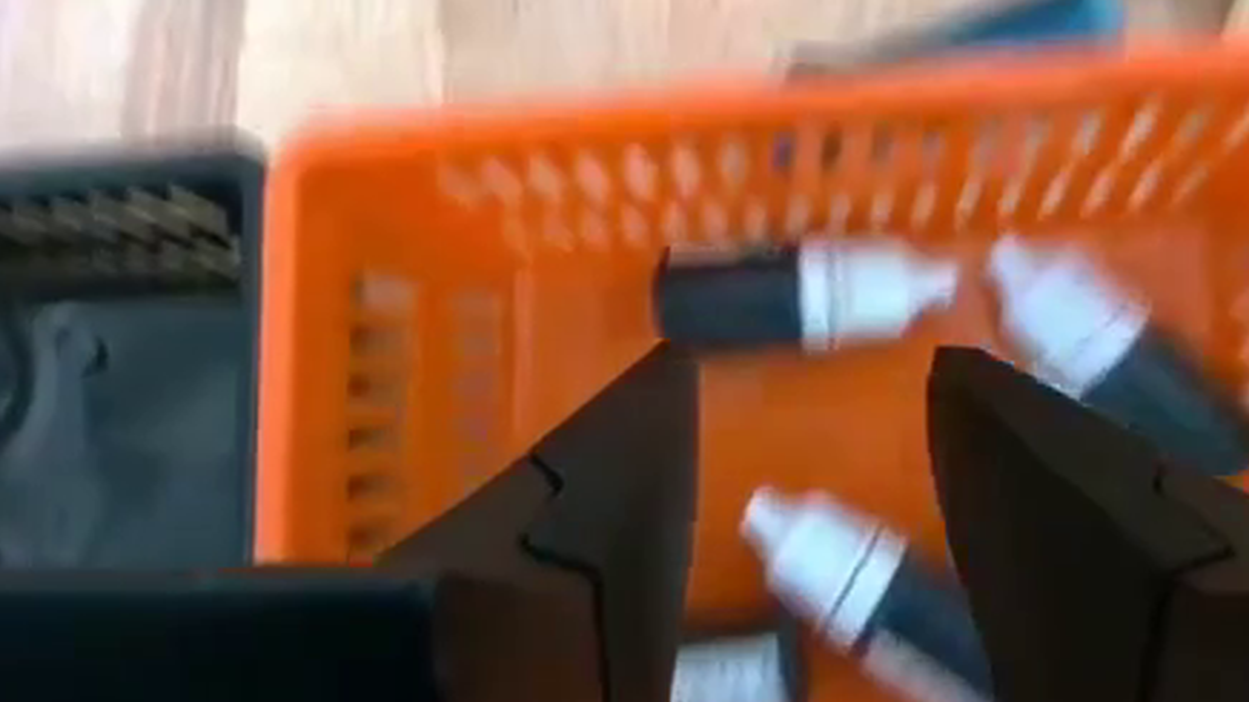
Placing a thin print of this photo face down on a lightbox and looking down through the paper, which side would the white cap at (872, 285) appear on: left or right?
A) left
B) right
A
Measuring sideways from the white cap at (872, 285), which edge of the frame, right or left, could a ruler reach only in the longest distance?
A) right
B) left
B
